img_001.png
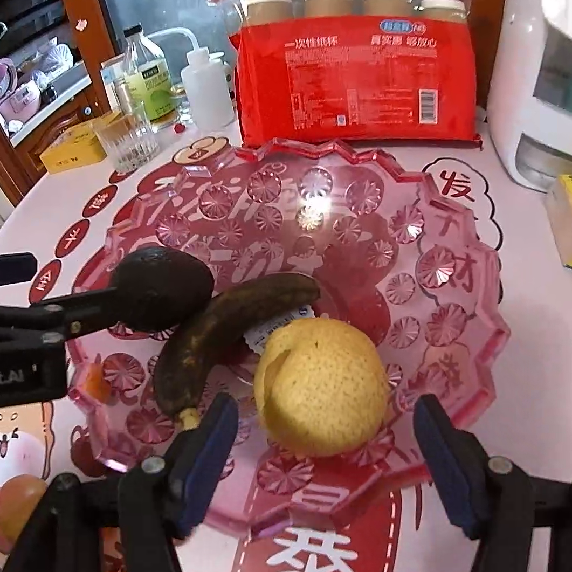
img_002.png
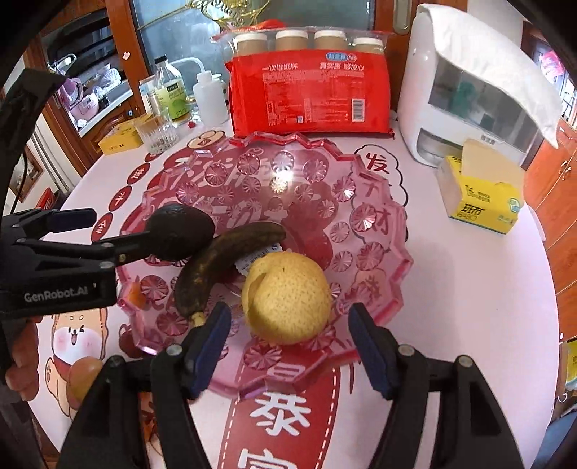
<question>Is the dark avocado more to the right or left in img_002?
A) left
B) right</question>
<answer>A</answer>
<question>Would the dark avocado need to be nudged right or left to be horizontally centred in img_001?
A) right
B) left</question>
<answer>A</answer>
